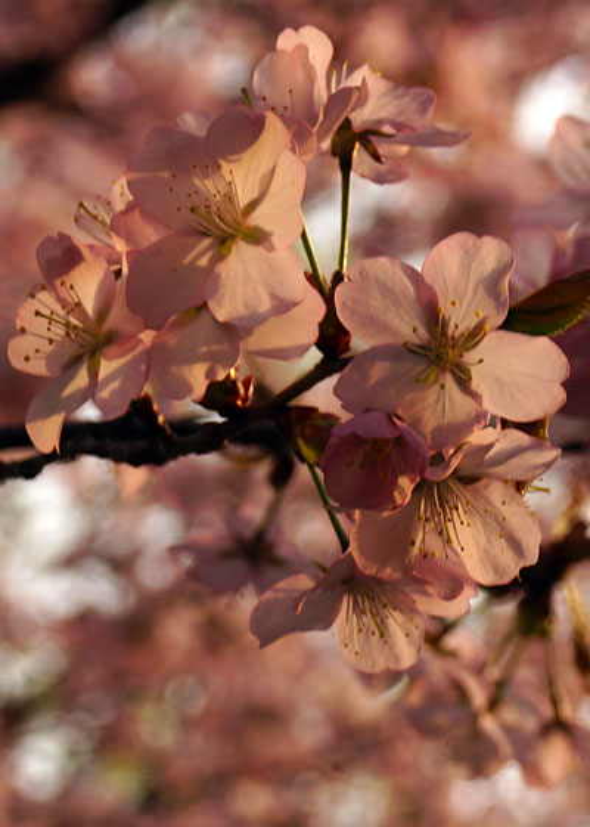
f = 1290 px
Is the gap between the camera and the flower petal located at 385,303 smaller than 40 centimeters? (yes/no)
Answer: yes
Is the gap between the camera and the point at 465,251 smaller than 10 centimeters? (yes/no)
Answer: no
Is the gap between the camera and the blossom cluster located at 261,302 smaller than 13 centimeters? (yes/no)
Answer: no
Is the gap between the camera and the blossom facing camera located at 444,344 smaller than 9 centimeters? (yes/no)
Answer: no
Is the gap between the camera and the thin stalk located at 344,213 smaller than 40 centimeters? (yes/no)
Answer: yes
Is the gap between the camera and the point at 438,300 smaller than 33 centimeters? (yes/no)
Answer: yes
